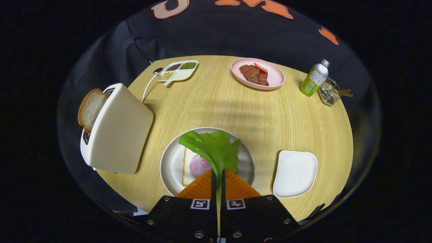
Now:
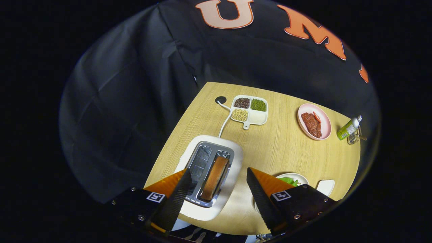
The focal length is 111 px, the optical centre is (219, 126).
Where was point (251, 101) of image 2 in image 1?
[182, 64]
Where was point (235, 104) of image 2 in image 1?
[167, 70]
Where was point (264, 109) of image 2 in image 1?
[193, 67]
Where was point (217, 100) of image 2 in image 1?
[155, 71]
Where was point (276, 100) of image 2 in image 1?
[212, 60]
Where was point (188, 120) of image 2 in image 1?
hidden
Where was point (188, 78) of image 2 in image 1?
[144, 63]
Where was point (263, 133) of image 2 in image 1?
[185, 88]
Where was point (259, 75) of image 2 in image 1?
[201, 45]
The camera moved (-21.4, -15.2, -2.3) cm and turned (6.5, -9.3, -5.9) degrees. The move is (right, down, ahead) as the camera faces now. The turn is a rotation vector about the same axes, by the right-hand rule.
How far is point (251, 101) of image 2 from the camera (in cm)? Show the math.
In image 1: (182, 64)
Lens distortion: too large to triangulate
Depth by eye ~ 48.9 cm
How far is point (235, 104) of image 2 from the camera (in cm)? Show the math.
In image 1: (167, 70)
Lens distortion: too large to triangulate
Depth by eye ~ 49.0 cm
